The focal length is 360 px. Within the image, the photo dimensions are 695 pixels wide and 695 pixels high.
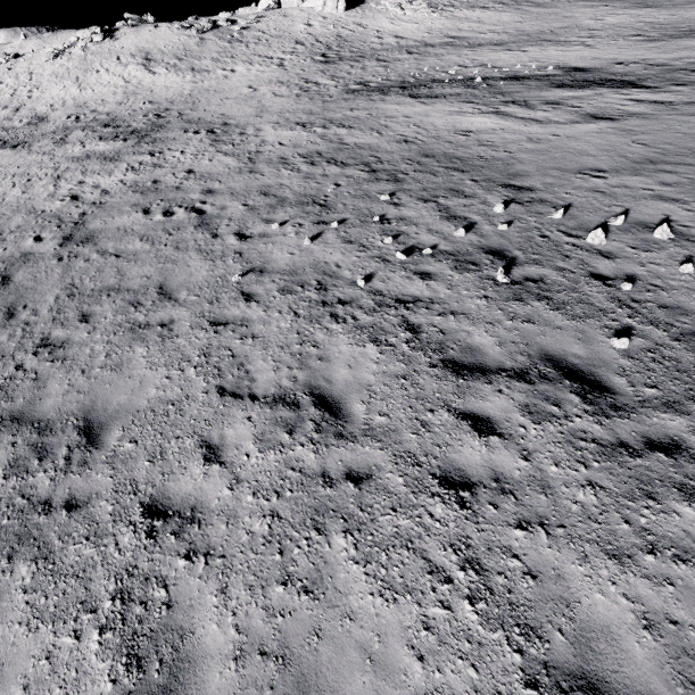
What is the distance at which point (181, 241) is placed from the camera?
11284 mm

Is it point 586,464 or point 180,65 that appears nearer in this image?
point 586,464

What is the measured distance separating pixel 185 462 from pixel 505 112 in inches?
824

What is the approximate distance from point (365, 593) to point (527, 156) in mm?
14883

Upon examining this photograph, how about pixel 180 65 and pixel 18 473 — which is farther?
pixel 180 65

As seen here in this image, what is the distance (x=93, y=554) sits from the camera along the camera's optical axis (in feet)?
15.4

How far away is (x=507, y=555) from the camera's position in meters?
4.17

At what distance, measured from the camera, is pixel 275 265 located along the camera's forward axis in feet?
31.4

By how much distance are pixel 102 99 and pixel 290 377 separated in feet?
127

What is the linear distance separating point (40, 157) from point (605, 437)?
1171 inches

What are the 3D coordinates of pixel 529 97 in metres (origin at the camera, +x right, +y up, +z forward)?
(9.74, 13.40, 19.61)

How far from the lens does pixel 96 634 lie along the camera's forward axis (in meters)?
4.05

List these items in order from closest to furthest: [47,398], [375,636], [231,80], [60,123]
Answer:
[375,636], [47,398], [60,123], [231,80]

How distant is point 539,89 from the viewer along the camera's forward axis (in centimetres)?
2065

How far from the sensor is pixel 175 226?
12.1m

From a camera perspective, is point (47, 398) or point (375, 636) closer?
point (375, 636)

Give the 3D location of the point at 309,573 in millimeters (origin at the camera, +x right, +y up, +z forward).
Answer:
(-442, -2654, 4257)

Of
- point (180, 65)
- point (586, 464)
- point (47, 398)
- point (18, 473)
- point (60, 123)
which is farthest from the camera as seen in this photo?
point (180, 65)

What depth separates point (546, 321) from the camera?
6.94 metres

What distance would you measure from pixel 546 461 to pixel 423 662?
2835 millimetres

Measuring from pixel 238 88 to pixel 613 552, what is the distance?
123ft

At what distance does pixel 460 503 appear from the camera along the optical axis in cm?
466

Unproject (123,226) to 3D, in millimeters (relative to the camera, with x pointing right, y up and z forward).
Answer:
(-7828, 4203, 12646)
